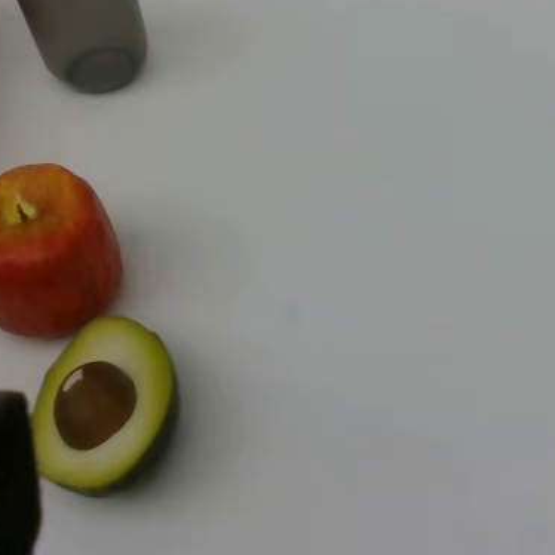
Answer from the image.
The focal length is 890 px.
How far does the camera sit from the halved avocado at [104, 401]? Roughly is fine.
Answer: 0.37 m
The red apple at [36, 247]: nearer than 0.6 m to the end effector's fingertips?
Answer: yes
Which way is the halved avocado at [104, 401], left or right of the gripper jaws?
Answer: left
